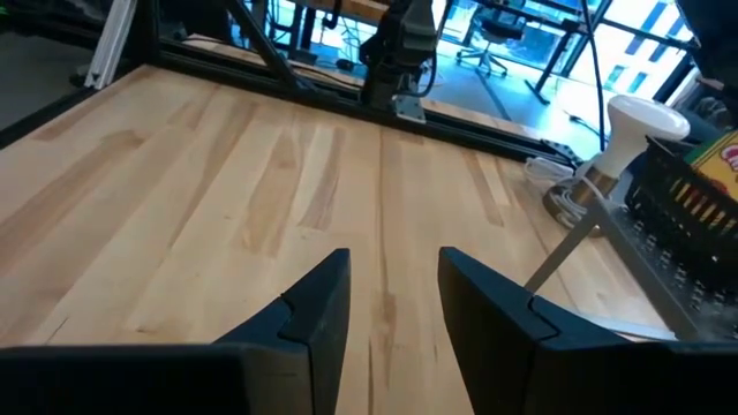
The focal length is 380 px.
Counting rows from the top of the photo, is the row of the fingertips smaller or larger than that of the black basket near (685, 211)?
Larger.
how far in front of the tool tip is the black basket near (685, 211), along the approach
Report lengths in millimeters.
126 millimeters forward.
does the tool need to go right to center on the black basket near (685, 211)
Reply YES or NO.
YES
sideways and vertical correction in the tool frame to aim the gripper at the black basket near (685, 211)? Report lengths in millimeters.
192 millimeters right and 32 millimeters down.
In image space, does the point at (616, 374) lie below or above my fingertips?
Below.
